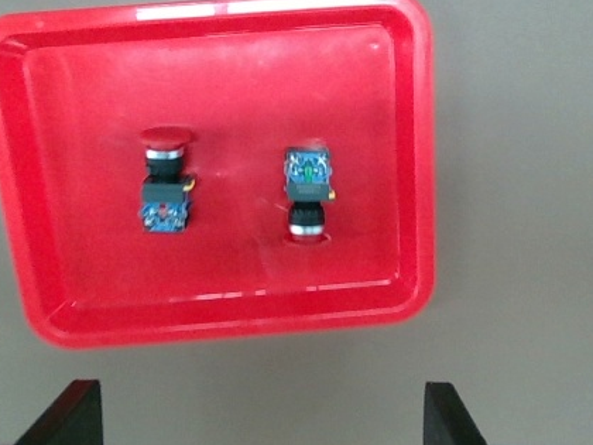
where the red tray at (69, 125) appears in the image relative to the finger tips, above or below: Above.
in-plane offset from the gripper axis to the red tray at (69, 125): Left 17.0 centimeters, then up 8.7 centimeters.
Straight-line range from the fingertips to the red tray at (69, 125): 33.3 centimeters.
